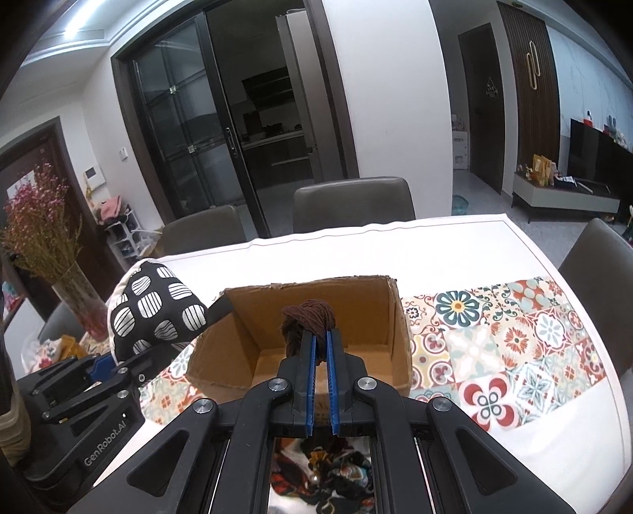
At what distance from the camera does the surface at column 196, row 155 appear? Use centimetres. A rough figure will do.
147 cm
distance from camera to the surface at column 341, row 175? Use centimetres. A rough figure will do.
155 cm
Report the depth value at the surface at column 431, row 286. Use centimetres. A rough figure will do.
47 cm
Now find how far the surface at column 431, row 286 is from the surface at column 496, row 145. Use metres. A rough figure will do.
2.89 m
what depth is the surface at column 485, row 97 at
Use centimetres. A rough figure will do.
189 cm
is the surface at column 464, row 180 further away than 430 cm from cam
No
